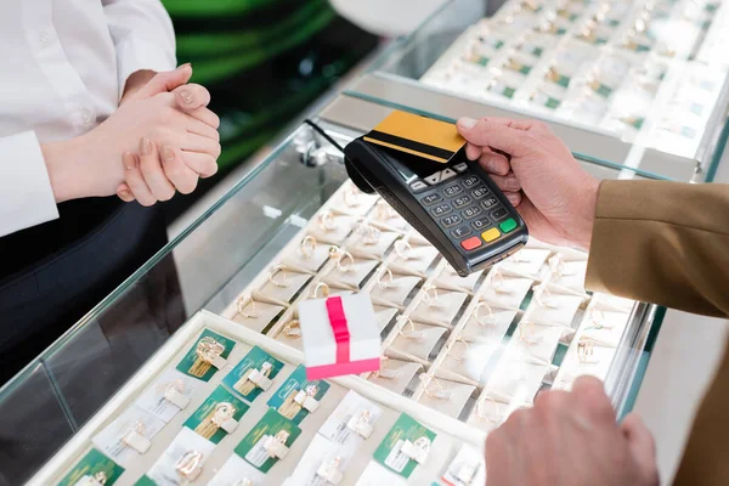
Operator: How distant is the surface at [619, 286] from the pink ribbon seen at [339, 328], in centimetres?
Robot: Approximately 26.7 centimetres.
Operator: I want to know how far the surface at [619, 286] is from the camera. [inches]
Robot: Approximately 36.0 inches.
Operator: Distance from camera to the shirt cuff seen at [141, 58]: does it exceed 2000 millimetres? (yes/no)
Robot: No.
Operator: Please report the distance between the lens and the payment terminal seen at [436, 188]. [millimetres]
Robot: Approximately 955 millimetres.
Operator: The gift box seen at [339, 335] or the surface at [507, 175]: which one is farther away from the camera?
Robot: The surface at [507, 175].
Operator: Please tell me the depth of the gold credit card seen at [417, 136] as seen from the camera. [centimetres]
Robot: Approximately 97.7 centimetres.
